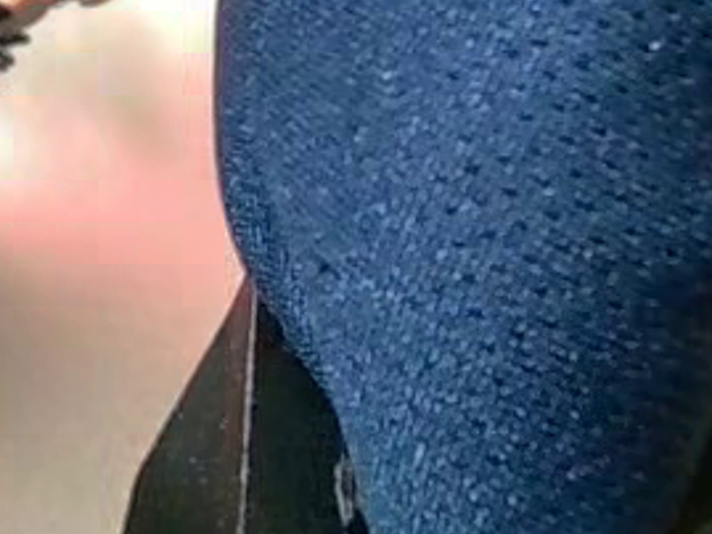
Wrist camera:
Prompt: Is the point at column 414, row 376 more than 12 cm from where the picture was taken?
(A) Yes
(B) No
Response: B

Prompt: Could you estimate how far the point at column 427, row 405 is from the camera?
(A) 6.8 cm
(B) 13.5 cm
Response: A

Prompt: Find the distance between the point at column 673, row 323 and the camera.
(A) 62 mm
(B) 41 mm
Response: A

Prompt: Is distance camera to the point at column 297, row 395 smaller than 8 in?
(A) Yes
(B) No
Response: A

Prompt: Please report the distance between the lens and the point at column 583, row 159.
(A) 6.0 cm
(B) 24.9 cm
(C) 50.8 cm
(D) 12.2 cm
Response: A

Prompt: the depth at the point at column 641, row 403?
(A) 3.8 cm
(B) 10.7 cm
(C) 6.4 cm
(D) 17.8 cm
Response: C

